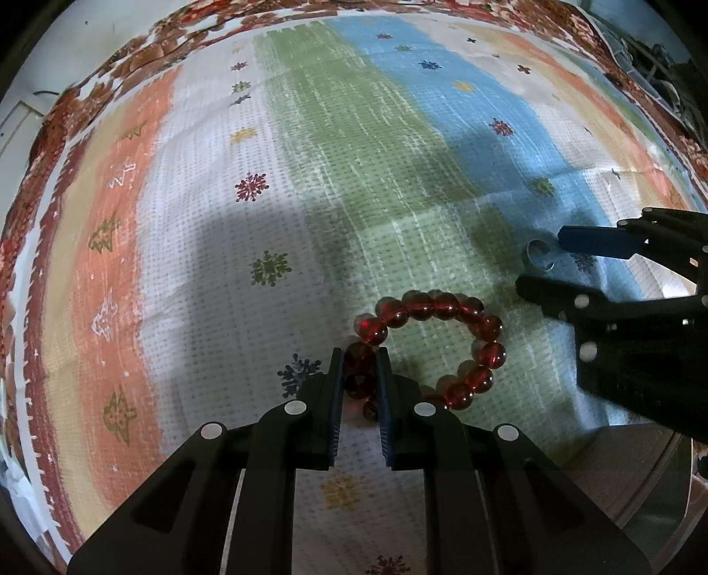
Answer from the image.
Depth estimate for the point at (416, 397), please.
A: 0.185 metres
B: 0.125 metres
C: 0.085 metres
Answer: C: 0.085 metres
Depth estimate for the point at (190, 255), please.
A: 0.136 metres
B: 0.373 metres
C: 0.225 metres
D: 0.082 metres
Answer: A: 0.136 metres
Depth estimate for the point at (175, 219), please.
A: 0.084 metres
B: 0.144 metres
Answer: B: 0.144 metres
